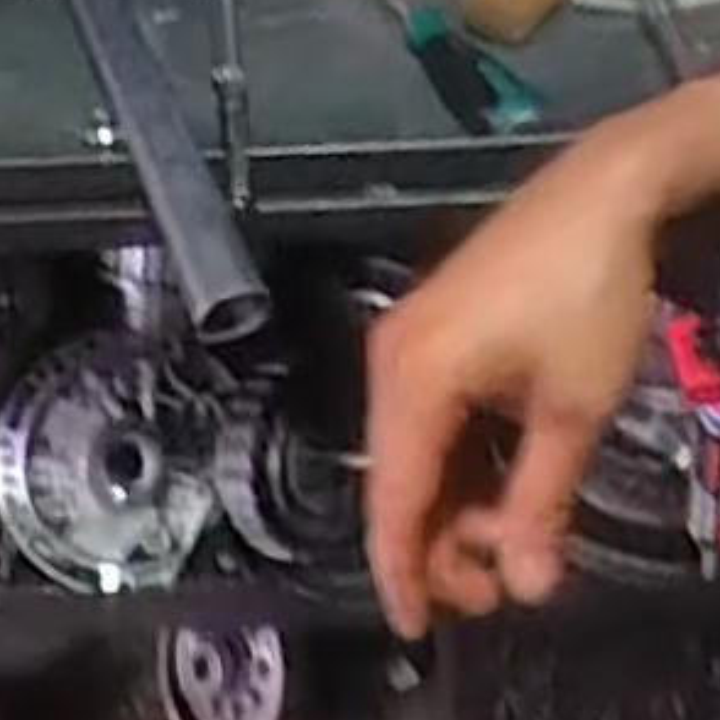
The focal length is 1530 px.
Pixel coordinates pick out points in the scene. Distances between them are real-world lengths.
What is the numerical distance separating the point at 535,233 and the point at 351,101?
15.59 inches

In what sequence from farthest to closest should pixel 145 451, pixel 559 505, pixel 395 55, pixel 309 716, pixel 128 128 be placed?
pixel 309 716 → pixel 145 451 → pixel 395 55 → pixel 128 128 → pixel 559 505

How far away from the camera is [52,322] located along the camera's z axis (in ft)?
3.722

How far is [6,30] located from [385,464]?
0.558 meters

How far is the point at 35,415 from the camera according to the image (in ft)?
3.655

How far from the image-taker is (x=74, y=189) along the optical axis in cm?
82.5

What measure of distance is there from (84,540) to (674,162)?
70.5cm

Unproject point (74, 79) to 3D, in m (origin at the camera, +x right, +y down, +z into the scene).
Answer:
(-0.180, -0.177, 0.950)

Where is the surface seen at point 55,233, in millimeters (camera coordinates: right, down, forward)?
(-168, -70, 836)

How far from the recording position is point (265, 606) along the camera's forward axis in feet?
3.712

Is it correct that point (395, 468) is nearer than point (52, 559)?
Yes

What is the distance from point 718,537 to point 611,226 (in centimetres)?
52.2

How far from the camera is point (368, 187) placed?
2.699 ft

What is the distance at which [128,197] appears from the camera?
0.827 metres

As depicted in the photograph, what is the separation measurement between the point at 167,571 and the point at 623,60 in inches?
20.17

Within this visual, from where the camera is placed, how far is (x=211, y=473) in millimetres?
1123

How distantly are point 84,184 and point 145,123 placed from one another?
0.057m

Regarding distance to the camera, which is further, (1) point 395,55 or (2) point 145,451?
(2) point 145,451

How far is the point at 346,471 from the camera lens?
111.5 centimetres

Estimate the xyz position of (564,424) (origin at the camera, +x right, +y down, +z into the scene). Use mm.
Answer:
(63, 20, 478)

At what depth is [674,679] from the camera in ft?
4.928

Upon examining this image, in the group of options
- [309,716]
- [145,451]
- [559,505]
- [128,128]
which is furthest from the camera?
[309,716]
